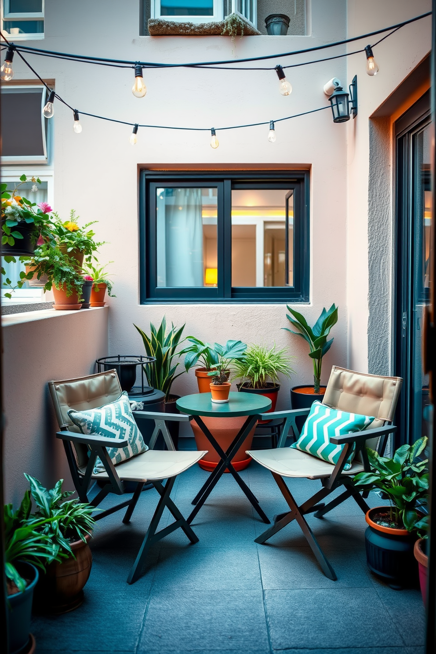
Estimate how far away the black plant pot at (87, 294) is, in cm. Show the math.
Edge pixels: (88, 280), (84, 308)
True size ~ 22.1 cm
Size in the image = sqrt((88 - 84)**2 + (308 - 280)**2) = 28 px
Focal length ~ 500 px
Depth = focal length * true size / size in the image = 500 * 22.1 / 28 = 394.6 cm
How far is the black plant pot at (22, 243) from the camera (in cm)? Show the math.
Edge pixels: (1, 244), (36, 244)
True size ~ 19.2 cm
Size in the image = 36 - 1 = 35 px
Depth = focal length * true size / size in the image = 500 * 19.2 / 35 = 274.3 cm
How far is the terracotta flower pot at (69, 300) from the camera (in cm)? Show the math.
Edge pixels: (53, 305), (81, 305)
True size ~ 20.3 cm
Size in the image = 81 - 53 = 28 px
Depth = focal length * true size / size in the image = 500 * 20.3 / 28 = 362.5 cm
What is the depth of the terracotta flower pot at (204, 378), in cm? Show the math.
Edge pixels: (201, 367), (206, 392)
True size ~ 22.5 cm
Size in the image = sqrt((206 - 201)**2 + (392 - 367)**2) = 25 px
Depth = focal length * true size / size in the image = 500 * 22.5 / 25 = 450.0 cm
